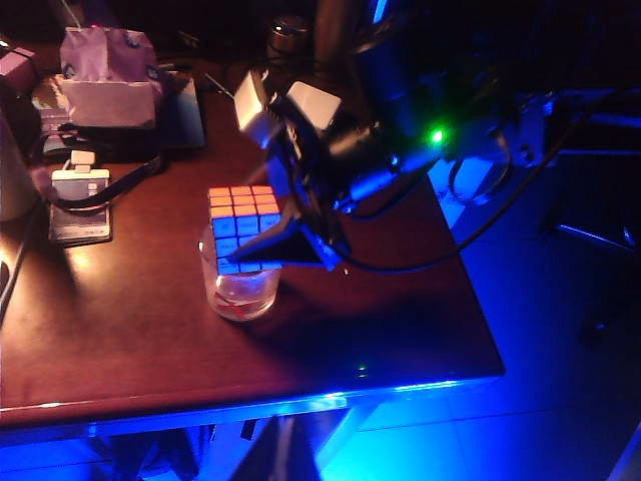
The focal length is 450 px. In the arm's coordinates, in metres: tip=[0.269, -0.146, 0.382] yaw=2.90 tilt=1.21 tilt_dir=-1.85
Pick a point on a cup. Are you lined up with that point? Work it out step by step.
Cup: pixel (241, 296)
Going straight down, the gripper lands: below the picture
Error right in the picture ~ -0.045 m
Error up in the picture ~ 0.211 m
Picture right, in the arm's axes = (cos(yaw), sin(yaw)) = (cos(2.90), sin(2.90)) = (-0.971, 0.239)
Picture up, in the arm's axes = (-sin(yaw), cos(yaw)) = (-0.239, -0.971)
Move = error right * picture right + error up * picture up = -0.045 * (-0.971, 0.239) + 0.211 * (-0.239, -0.971) = (-0.007, -0.216) m
Goal = tip + move = (0.269, -0.146) + (-0.007, -0.216) = (0.262, -0.362) m
Distance to move = sqrt((-0.007)**2 + (-0.216)**2) = 0.216 m
Lined up (within 0.02 m)? 0.216 >= 0.02, so no
